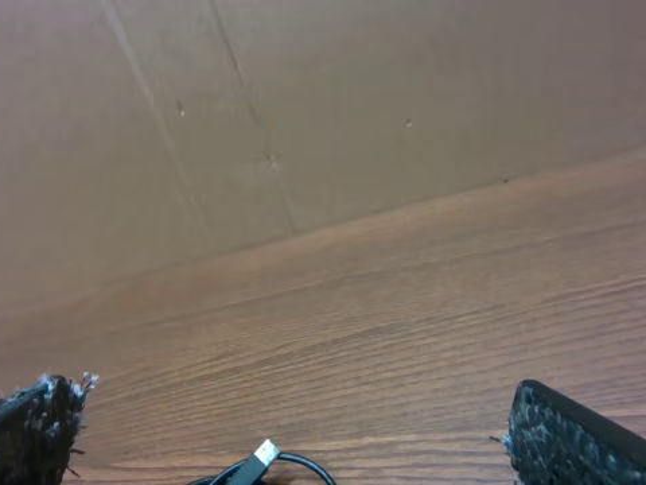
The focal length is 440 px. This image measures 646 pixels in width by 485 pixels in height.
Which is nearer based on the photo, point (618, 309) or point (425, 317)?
point (618, 309)

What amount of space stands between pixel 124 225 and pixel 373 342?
491mm

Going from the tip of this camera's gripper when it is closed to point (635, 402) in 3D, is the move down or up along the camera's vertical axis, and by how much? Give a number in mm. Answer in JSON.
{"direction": "down", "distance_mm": 62}

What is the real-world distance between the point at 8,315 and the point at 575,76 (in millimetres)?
968

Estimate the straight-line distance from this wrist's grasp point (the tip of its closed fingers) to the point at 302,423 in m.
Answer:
0.265

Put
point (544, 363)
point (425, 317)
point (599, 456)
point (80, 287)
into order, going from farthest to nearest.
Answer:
point (80, 287)
point (425, 317)
point (544, 363)
point (599, 456)

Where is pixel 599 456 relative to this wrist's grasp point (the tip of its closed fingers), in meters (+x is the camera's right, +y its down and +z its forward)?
(0.048, -0.001, -0.026)

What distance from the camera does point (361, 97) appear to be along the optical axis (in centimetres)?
56.6

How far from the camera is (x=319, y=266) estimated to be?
551 millimetres

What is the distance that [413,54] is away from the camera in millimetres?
536

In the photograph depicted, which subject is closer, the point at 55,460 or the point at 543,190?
the point at 55,460

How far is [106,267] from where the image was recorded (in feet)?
2.422

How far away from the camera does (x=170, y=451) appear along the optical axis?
353 millimetres

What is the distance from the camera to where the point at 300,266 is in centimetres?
56.8

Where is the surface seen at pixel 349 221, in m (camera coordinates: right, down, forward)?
(0.037, -0.031, 0.639)

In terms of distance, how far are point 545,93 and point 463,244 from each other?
222 mm

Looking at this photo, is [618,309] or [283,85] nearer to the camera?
[618,309]

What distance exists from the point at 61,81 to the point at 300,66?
0.348 meters

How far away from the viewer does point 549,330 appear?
1.123ft

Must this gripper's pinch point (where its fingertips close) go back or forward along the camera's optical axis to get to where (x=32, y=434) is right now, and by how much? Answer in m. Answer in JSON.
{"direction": "back", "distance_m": 0.017}

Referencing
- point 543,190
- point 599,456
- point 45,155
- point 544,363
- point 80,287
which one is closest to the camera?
point 599,456

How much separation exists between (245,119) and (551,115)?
391 millimetres

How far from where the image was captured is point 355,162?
606 mm

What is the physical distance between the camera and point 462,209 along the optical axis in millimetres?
561

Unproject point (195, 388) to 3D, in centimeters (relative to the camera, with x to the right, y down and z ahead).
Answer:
(-12.3, 14.0, 41.4)

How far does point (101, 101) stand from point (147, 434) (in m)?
0.465

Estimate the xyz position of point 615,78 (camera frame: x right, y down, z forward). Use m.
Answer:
(0.342, -0.192, 0.524)
